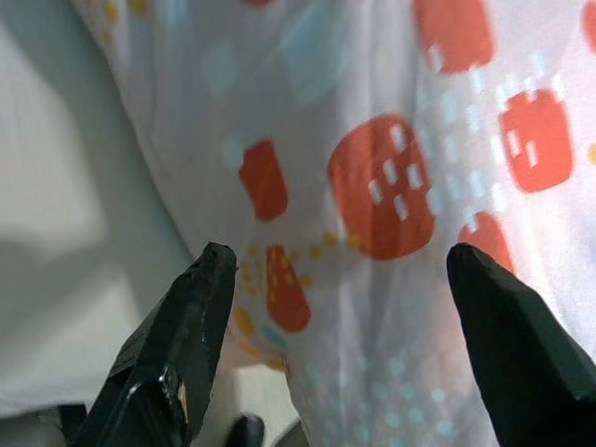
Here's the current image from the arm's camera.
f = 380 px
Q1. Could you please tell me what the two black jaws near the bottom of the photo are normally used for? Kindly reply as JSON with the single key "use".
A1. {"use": "gripping and holding objects"}

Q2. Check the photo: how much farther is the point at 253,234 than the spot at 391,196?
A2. 2.7 centimetres

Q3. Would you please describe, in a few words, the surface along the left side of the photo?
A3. A plain, pale surface

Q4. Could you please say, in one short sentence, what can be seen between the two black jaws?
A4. A light cloth printed with red and other coloured shapes is between the two jaws.

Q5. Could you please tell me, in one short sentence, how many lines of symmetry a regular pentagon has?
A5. A regular pentagon has five lines of symmetry.

